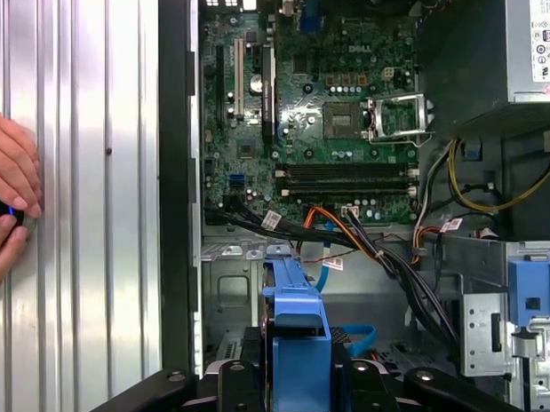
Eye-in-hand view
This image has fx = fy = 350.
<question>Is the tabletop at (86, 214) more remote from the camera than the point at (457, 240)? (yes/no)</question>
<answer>yes</answer>
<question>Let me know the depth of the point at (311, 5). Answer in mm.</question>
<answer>roughly 377 mm</answer>
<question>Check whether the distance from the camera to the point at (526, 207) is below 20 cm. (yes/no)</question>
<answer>no</answer>
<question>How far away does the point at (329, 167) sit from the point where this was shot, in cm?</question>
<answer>roughly 40.1 cm</answer>
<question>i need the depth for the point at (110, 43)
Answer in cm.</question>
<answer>roughly 42.0 cm</answer>
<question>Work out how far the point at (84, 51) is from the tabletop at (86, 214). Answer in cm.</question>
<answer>roughly 19.6 cm</answer>
